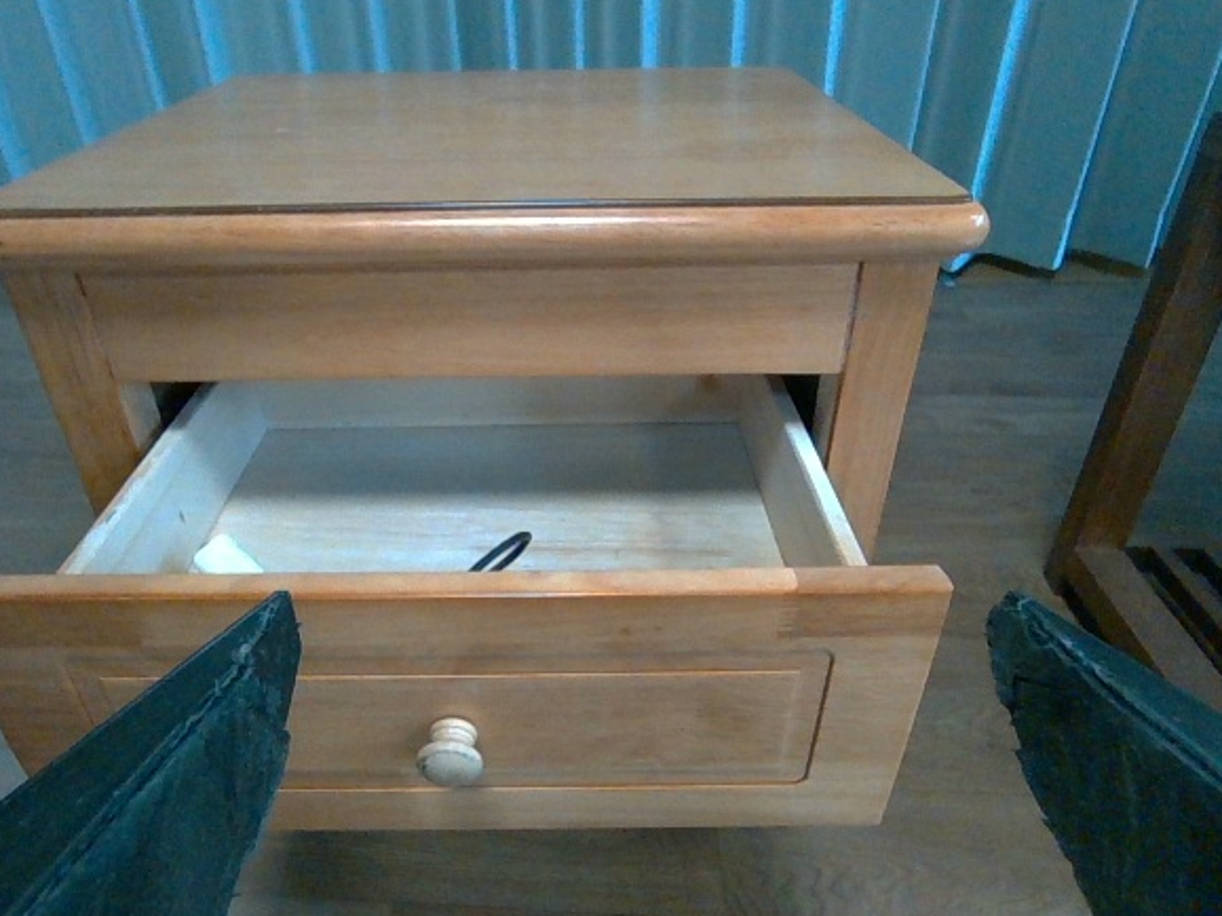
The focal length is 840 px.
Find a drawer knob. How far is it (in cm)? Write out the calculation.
Pixel: (448, 760)
Edges: (449, 718), (449, 786)
Size in the image = 786 - 718 = 68 px
Real size ≈ 2.6 cm
Distance = focal length · real size / size in the image = 840 · 2.6 / 68 = 32.1 cm
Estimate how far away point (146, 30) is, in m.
1.433
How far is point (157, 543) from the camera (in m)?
0.424
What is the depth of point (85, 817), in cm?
6.4
